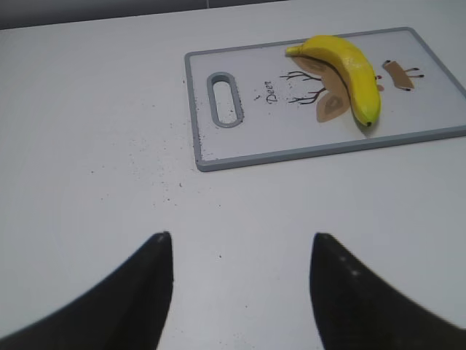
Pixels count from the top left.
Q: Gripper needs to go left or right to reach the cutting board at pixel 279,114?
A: Going by the photo, right.
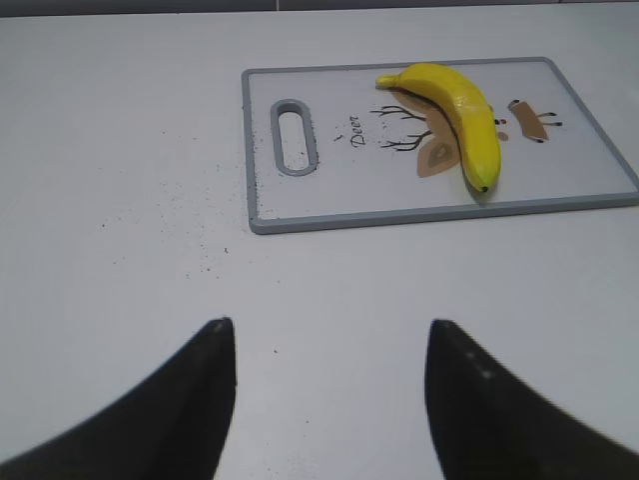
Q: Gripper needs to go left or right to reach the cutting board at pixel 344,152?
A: Going by the photo, right.
